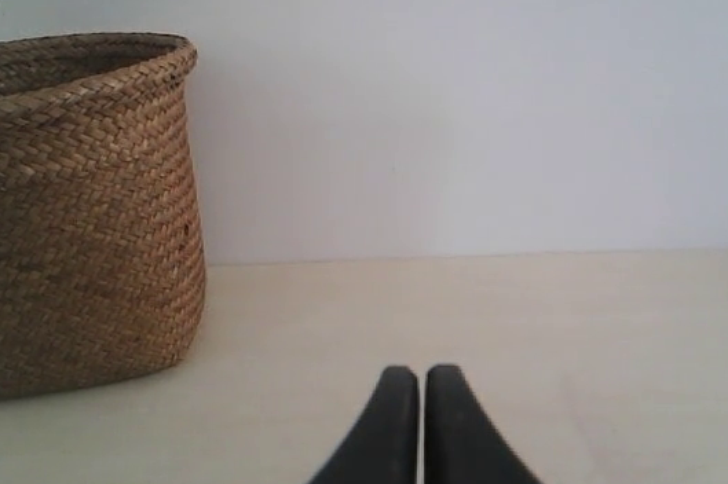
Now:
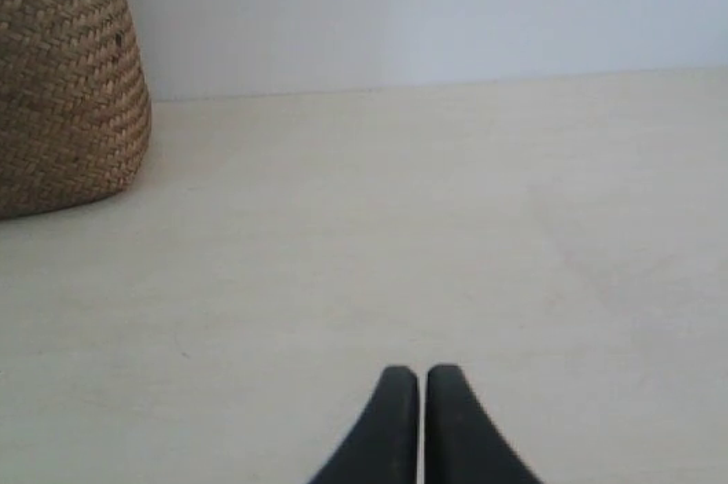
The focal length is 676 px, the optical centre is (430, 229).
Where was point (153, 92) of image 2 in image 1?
[210, 262]
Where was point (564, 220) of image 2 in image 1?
[593, 414]
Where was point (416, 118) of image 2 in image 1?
[450, 293]
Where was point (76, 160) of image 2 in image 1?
[137, 340]
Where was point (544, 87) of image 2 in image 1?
[572, 263]
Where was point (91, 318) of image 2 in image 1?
out of view
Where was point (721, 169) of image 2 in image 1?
out of view
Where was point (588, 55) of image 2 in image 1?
[613, 234]
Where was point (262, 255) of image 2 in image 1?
[302, 441]
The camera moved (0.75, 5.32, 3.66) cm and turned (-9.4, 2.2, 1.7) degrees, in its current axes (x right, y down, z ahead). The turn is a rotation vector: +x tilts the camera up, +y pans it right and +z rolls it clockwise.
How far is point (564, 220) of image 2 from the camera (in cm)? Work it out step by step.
Same point in image 1: (593, 414)
Lens distortion: small
Without the rotation = (593, 414) rotated by (9.4, -2.2, -1.7) degrees = (565, 294)
Disparity in y = 294 - 220 = 74 px
Pixels from centre = 294 - 229 = 65 px
Depth = (focal length · move down - pixels from centre · move ahead) / disparity = (676 · 5.32 - 65 · 3.66) / 74 = (3596.32 - 237.9) / 74 = 3358.42 / 74 = 45.4 cm
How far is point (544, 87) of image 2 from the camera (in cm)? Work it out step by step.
Same point in image 1: (572, 263)
Lens distortion: small
Without the rotation = (572, 263) rotated by (9.4, -2.2, -1.7) degrees = (545, 148)
Disparity in y = 148 - 87 = 61 px
Pixels from centre = 148 - 229 = -81 px
Depth = (focal length · move down - pixels from centre · move ahead) / disparity = (676 · 5.32 - (-81) · 3.66) / 61 = (3596.32 - (-296.46)) / 61 = 3892.78 / 61 = 63.8 cm
